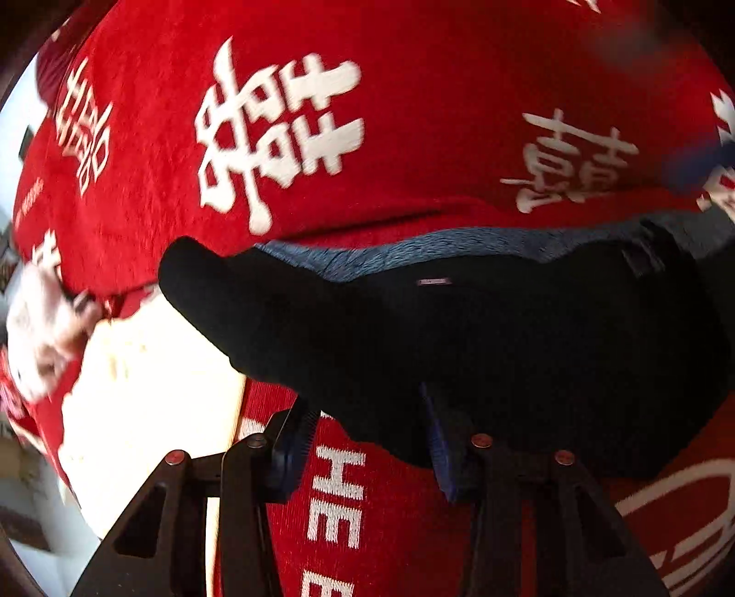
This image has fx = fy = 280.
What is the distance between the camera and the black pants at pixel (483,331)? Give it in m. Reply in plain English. By my estimate, the black pants at pixel (483,331) are 0.149 metres from the camera.
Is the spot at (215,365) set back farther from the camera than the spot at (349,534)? yes
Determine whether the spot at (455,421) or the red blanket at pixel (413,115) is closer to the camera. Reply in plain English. Between the spot at (455,421) and the red blanket at pixel (413,115), the lens is nearest to the spot at (455,421).
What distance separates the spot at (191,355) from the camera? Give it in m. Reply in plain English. From the viewpoint of this photo, the spot at (191,355) is 0.221 metres away.
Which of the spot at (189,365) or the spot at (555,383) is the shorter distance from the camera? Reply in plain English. Of the spot at (189,365) and the spot at (555,383), the camera is closer to the spot at (555,383).
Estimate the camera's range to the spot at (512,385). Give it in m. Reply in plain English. Looking through the camera, the spot at (512,385) is about 0.126 metres away.
